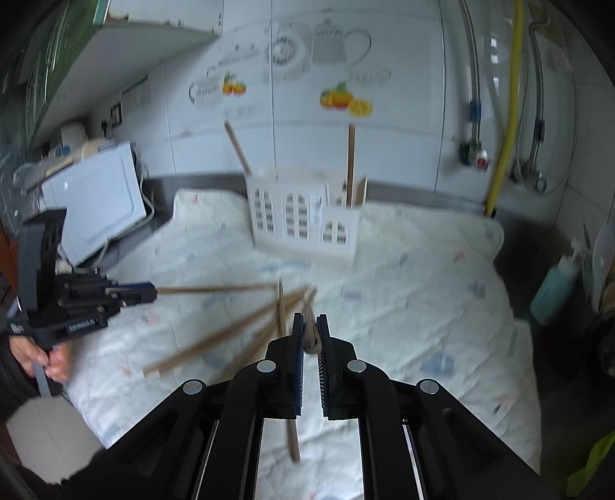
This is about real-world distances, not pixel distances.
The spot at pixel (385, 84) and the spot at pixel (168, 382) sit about 553 millimetres from each other.
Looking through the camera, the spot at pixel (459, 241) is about 392 millimetres away.
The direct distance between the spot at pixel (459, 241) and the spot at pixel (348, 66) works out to 392 millimetres.
